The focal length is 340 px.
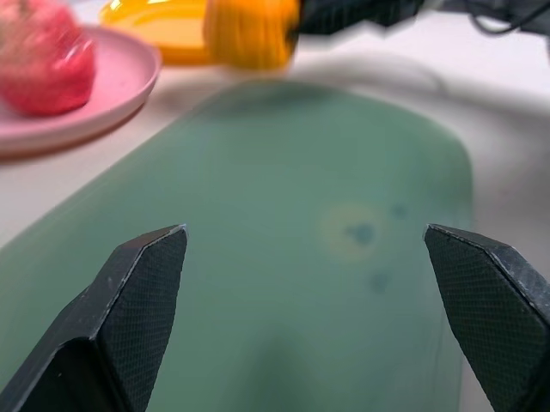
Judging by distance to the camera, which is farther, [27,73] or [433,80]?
[433,80]

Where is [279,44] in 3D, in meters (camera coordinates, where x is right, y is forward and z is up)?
(0.003, 0.229, 0.111)

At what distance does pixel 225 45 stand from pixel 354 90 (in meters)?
0.149

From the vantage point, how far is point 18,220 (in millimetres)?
194

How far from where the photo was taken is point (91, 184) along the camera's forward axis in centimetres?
21.8

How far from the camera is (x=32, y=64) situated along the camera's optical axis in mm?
230

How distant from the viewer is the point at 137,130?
0.873 feet

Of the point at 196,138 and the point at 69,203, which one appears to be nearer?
the point at 69,203

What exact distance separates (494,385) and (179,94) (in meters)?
0.308

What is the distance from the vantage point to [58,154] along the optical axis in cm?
24.0

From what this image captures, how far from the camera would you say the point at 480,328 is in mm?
75

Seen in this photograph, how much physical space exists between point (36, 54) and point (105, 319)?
9.84 inches

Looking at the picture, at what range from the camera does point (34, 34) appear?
0.225 m

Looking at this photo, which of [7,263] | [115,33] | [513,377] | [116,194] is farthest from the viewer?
[115,33]

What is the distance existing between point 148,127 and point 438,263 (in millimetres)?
241

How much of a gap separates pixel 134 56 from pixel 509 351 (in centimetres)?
36.0

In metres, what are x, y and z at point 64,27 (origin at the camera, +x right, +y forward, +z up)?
(-0.149, 0.237, 0.128)

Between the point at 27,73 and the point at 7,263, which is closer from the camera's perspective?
the point at 7,263

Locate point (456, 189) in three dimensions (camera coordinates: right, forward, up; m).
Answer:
(0.124, 0.230, 0.012)

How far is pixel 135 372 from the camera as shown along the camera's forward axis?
0.216 ft

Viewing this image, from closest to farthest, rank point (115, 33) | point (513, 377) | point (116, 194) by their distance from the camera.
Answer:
point (513, 377) → point (116, 194) → point (115, 33)

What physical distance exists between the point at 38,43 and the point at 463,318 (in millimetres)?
289

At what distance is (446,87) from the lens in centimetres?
35.2
